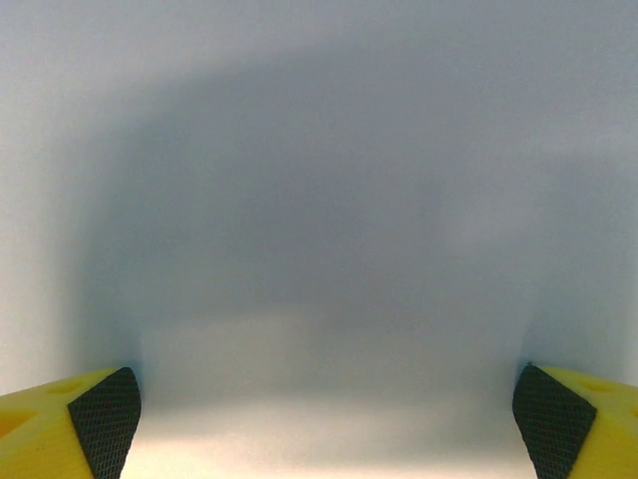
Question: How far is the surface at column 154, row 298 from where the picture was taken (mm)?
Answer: Roughly 94 mm from the viewpoint.

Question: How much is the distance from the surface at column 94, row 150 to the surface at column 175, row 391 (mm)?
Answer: Looks like 61 mm.

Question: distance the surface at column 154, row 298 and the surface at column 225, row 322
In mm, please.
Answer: They're about 18 mm apart.

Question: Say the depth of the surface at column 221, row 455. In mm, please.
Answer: Approximately 98 mm.

